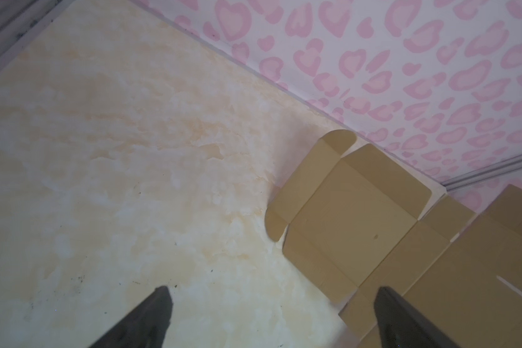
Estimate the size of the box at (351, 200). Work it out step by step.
Real size: about 21.5 cm
Edge pixels: (297, 268), (387, 156)
Apparent size = sqrt((387 - 297)^2 + (268 - 156)^2) = 144 px
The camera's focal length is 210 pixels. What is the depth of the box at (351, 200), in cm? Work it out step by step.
Depth = focal length * real size / apparent size = 210 * 21.5 / 144 = 31.4 cm
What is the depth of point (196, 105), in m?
0.375
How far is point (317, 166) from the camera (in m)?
0.324
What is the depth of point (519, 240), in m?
0.253
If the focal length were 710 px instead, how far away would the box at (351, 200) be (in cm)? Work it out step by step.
Depth = focal length * real size / apparent size = 710 * 21.5 / 144 = 106.0 cm
